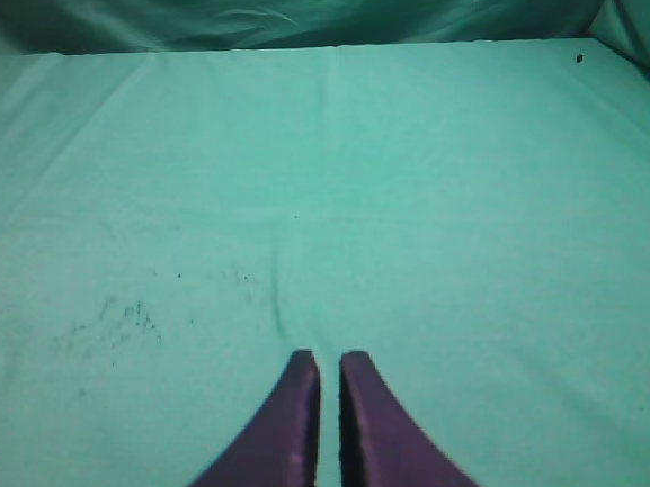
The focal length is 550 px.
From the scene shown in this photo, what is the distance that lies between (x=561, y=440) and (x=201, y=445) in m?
0.17

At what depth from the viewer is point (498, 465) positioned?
249mm

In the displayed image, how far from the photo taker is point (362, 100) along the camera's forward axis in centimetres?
55.3

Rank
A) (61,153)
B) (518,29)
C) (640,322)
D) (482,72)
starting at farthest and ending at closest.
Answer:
(518,29), (482,72), (61,153), (640,322)

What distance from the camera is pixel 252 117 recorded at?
540 mm

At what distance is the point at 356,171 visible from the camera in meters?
0.45

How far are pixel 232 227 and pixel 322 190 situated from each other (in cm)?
7.8

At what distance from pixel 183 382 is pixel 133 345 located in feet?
0.14

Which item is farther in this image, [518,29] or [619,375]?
[518,29]

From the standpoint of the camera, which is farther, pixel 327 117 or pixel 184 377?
pixel 327 117

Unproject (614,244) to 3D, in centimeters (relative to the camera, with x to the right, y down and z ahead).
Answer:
(18.6, 0.1, 35.8)

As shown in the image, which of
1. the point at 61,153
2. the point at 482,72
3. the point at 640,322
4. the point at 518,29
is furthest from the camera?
the point at 518,29

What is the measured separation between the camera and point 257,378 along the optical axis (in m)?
0.29

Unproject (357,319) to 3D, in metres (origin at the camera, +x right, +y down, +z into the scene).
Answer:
(0.019, 0.044, 0.322)

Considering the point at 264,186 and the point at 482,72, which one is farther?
the point at 482,72

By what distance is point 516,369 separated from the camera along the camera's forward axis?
288 millimetres

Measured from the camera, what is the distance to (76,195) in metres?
0.45

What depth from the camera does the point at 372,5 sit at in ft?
2.21

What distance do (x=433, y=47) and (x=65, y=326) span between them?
512 mm

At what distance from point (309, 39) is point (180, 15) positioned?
168mm

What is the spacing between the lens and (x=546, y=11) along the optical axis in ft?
2.15

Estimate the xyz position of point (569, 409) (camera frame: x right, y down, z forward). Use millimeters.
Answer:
(117, 80, 268)

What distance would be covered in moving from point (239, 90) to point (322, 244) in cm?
28.7
